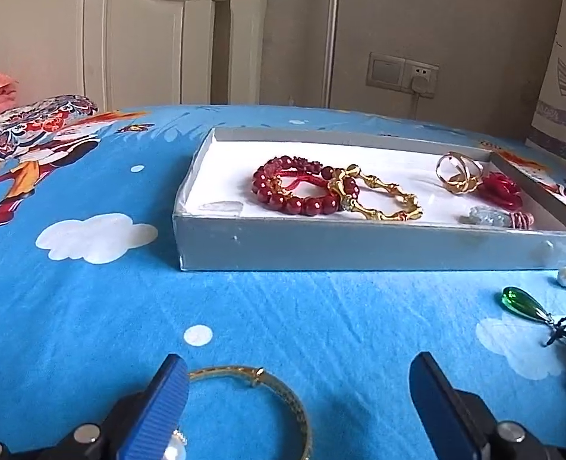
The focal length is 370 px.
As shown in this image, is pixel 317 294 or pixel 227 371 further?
pixel 317 294

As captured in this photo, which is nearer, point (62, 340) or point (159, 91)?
point (62, 340)

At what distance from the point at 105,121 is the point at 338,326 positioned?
0.445 meters

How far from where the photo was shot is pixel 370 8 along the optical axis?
29.75 inches

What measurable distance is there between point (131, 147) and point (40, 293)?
23.8 centimetres

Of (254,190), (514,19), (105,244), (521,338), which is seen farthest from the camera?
(514,19)

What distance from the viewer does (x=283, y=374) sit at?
13.6 centimetres

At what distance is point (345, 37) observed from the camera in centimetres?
80.1

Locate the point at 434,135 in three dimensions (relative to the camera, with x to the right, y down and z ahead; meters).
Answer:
(0.224, -0.146, 0.506)

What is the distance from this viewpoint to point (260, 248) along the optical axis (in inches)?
7.26

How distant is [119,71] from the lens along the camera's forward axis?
869mm

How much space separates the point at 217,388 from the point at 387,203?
19.6 cm

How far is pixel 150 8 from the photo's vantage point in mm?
777

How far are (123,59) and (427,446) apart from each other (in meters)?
1.042

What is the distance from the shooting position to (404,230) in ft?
0.601

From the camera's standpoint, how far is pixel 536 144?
23.75 inches

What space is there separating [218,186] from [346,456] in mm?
208

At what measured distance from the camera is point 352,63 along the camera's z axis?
828mm

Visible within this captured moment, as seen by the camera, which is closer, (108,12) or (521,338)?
(521,338)

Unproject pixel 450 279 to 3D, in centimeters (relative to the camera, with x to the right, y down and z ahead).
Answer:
(9.7, 2.8, 19.6)

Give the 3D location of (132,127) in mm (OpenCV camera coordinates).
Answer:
(-190, -132, 424)

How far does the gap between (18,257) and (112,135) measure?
0.820 ft

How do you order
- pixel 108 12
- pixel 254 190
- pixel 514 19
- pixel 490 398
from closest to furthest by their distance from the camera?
pixel 490 398
pixel 254 190
pixel 514 19
pixel 108 12
